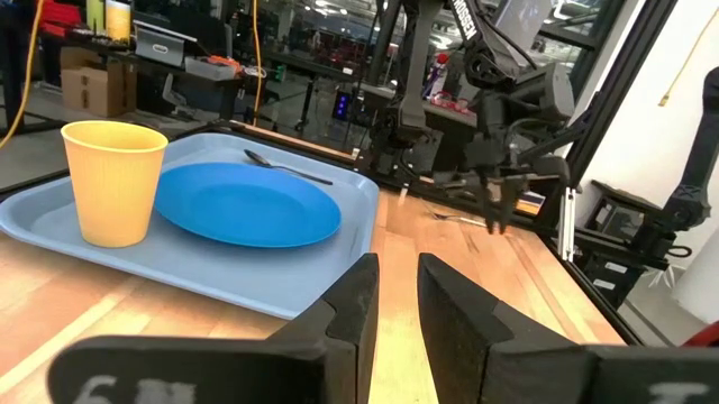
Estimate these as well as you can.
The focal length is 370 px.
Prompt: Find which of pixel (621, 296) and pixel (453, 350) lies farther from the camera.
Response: pixel (621, 296)

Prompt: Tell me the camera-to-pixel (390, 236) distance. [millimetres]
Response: approx. 578mm

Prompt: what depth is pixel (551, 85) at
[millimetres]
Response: approx. 478mm

